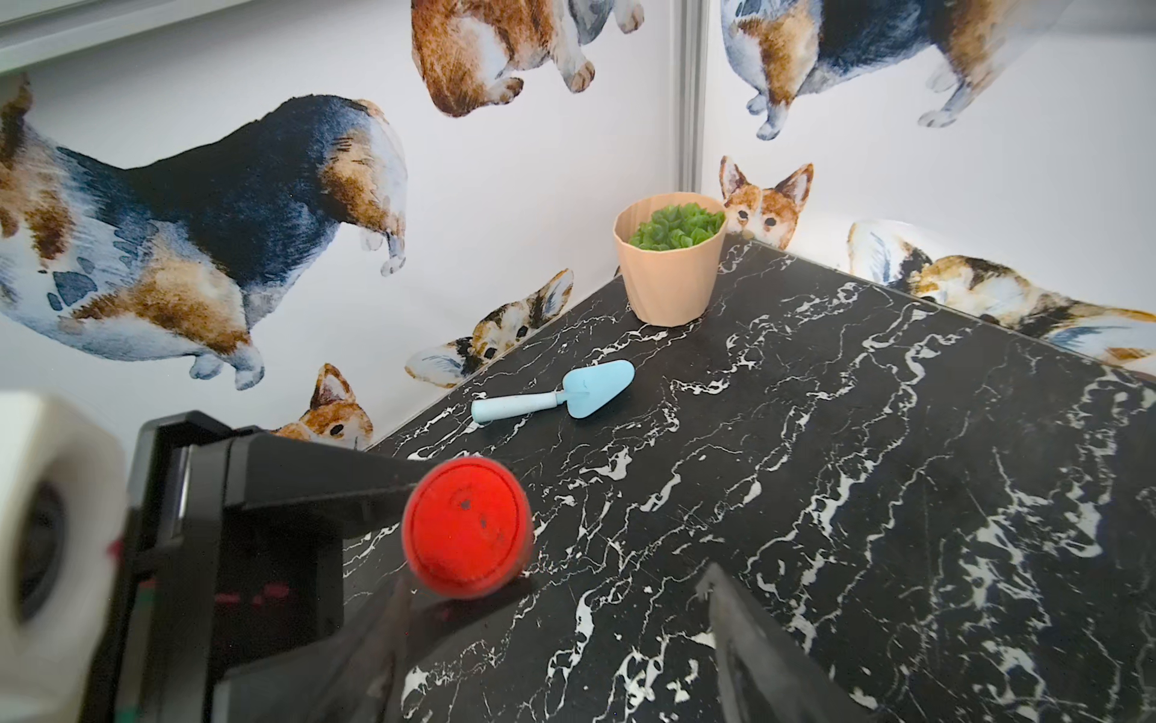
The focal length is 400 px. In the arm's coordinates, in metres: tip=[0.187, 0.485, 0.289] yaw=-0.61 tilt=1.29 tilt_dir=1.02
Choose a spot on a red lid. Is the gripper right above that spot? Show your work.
Red lid: at (467, 533)
Where the gripper would land: below the image
Gap right in the image ≈ -0.020 m
Gap up in the image ≈ 0.010 m
Image right, in the arm's axes = (cos(yaw), sin(yaw)) = (cos(-0.61), sin(-0.61)) = (0.820, -0.573)
Image up, in the arm's axes = (-sin(yaw), cos(yaw)) = (0.573, 0.820)
Move = gap right × image right + gap up × image up = -0.020 × (0.820, -0.573) + 0.010 × (0.573, 0.820) = (-0.011, 0.020) m
New position = tip + move = (0.187, 0.485) + (-0.011, 0.020) = (0.176, 0.505) m
Distance to move = √((-0.011)² + 0.020²) = 0.023 m
Lined up (within 0.02 m)? 0.023 ≥ 0.02, so no
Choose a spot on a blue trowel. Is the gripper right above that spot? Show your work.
Blue trowel: at (592, 385)
Where the gripper would land: below the image
Gap right in the image ≈ -0.017 m
Gap up in the image ≈ 0.307 m
Image right, in the arm's axes = (cos(yaw), sin(yaw)) = (cos(-0.61), sin(-0.61)) = (0.820, -0.573)
Image up, in the arm's axes = (-sin(yaw), cos(yaw)) = (0.573, 0.820)
Move = gap right × image right + gap up × image up = -0.017 × (0.820, -0.573) + 0.307 × (0.573, 0.820) = (0.162, 0.261) m
New position = tip + move = (0.187, 0.485) + (0.162, 0.261) = (0.349, 0.746) m
Distance to move = √(0.162² + 0.261²) = 0.307 m
Lined up (within 0.02 m)? 0.307 ≥ 0.02, so no
